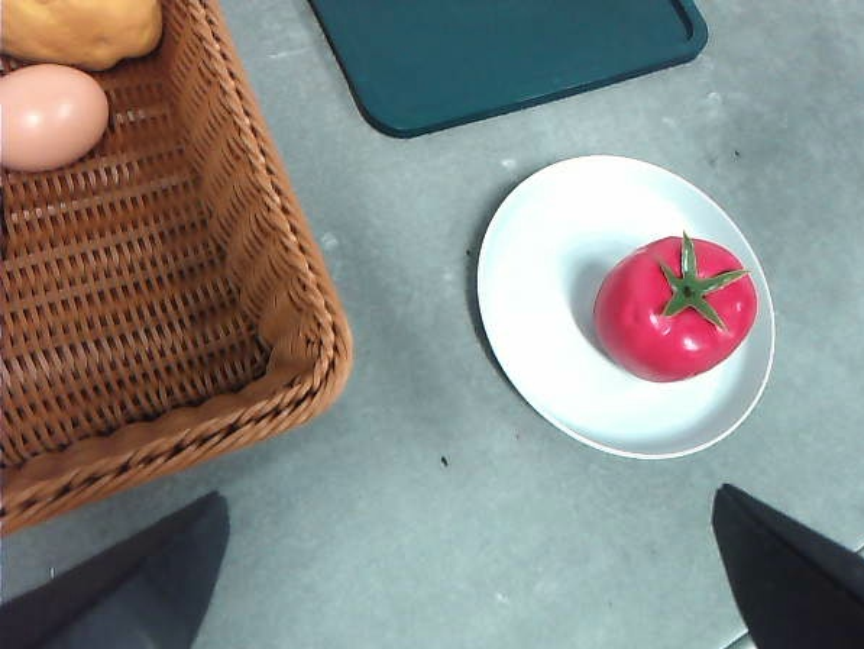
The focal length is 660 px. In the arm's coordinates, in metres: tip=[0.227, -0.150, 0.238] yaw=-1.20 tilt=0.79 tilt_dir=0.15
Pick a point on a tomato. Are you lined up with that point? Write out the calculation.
Tomato: pixel (676, 303)
Where the gripper would land, going straight down: (380, 584)
Gap right in the image ≈ 0.135 m
Gap up in the image ≈ 0.130 m
Image right, in the arm's axes = (cos(yaw), sin(yaw)) = (cos(-1.20), sin(-1.20)) = (0.362, -0.932)
Image up, in the arm's axes = (-sin(yaw), cos(yaw)) = (0.932, 0.362)
Move = gap right × image right + gap up × image up = 0.135 × (0.362, -0.932) + 0.130 × (0.932, 0.362) = (0.170, -0.079) m
Goal = tip + move = (0.227, -0.150) + (0.170, -0.079) = (0.397, -0.229) m
Length of the move = √(0.170² + (-0.079)²) = 0.187 m
Lined up (within 0.02 m)? 0.187 ≥ 0.02, so no
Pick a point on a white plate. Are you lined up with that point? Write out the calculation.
White plate: pixel (583, 210)
Where the gripper would land, going straight down: (380, 584)
Gap right in the image ≈ 0.112 m
Gap up in the image ≈ 0.218 m
Image right, in the arm's axes = (cos(yaw), sin(yaw)) = (cos(-1.20), sin(-1.20)) = (0.362, -0.932)
Image up, in the arm's axes = (-sin(yaw), cos(yaw)) = (0.932, 0.362)
Move = gap right × image right + gap up × image up = 0.112 × (0.362, -0.932) + 0.218 × (0.932, 0.362) = (0.244, -0.025) m
Goal = tip + move = (0.227, -0.150) + (0.244, -0.025) = (0.471, -0.175) m
Length of the move = √(0.244² + (-0.025)²) = 0.245 m
Lined up (within 0.02 m)? 0.245 ≥ 0.02, so no
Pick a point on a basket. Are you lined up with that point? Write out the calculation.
Basket: pixel (175, 333)
Where the gripper would land, going straight down: (380, 584)
Gap right in the image ≈ -0.108 m
Gap up in the image ≈ 0.114 m
Image right, in the arm's axes = (cos(yaw), sin(yaw)) = (cos(-1.20), sin(-1.20)) = (0.362, -0.932)
Image up, in the arm's axes = (-sin(yaw), cos(yaw)) = (0.932, 0.362)
Move = gap right × image right + gap up × image up = -0.108 × (0.362, -0.932) + 0.114 × (0.932, 0.362) = (0.067, 0.142) m
Goal = tip + move = (0.227, -0.150) + (0.067, 0.142) = (0.294, -0.008) m
Length of the move = √(0.067² + 0.142²) = 0.157 m
Lined up (within 0.02 m)? 0.157 ≥ 0.02, so no
